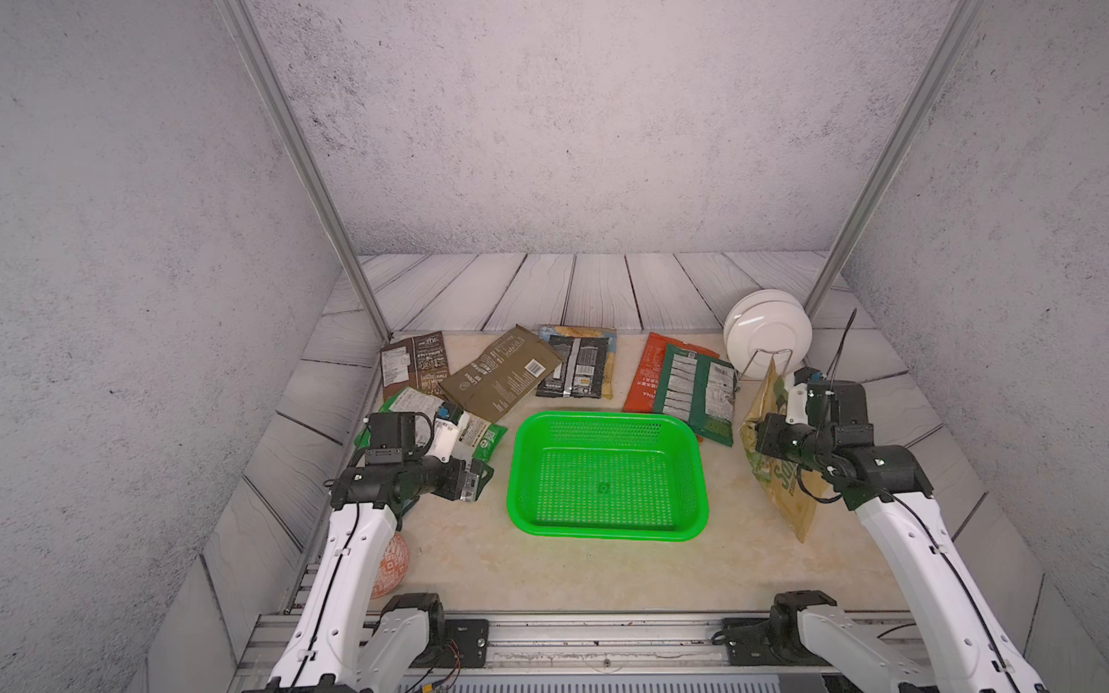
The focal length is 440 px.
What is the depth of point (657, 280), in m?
1.13
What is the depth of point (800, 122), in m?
0.86
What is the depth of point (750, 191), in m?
0.96
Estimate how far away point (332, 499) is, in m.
0.51
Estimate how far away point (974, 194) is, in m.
0.73
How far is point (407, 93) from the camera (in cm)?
81.4
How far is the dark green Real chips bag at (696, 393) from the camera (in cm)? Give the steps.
Edges: (658, 382), (734, 404)
Actual span ≈ 18.8 cm
Span in pixels = sqrt((734 - 658)^2 + (404 - 382)^2) = 79 px
Depth = focal length * actual span / span in pixels = 440 * 18.8 / 79 = 104.7 cm
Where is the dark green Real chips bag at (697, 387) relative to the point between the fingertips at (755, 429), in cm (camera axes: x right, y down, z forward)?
-0.5, -5.8, 32.3
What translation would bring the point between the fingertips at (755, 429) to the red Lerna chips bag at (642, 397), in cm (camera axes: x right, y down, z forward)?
-14.4, -3.4, 31.6
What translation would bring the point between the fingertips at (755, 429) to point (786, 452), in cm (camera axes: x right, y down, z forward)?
-0.8, 1.4, -12.6
